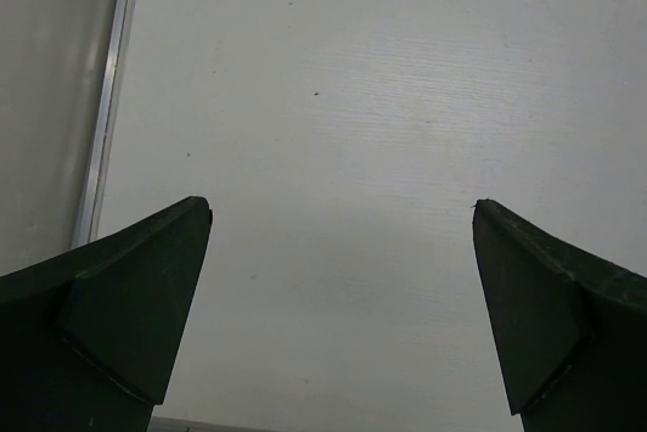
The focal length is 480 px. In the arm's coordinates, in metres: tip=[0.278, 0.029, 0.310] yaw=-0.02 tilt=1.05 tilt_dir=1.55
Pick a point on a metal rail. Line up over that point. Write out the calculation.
Metal rail: pixel (112, 102)
Going straight down, the gripper lands at: (352, 227)
Error right in the image ≈ -0.236 m
Error up in the image ≈ 0.119 m
Image right, in the arm's axes = (cos(yaw), sin(yaw)) = (cos(-0.02), sin(-0.02)) = (1.000, -0.020)
Image up, in the arm's axes = (-sin(yaw), cos(yaw)) = (0.020, 1.000)
Move = error right · image right + error up · image up = -0.236 · (1.000, -0.020) + 0.119 · (0.020, 1.000) = (-0.234, 0.124) m
Goal = tip + move = (0.278, 0.029) + (-0.234, 0.124) = (0.044, 0.153) m
Length of the move = √((-0.234)² + 0.124²) = 0.265 m
Already lined up (within 0.02 m)? 0.265 ≥ 0.02, so no
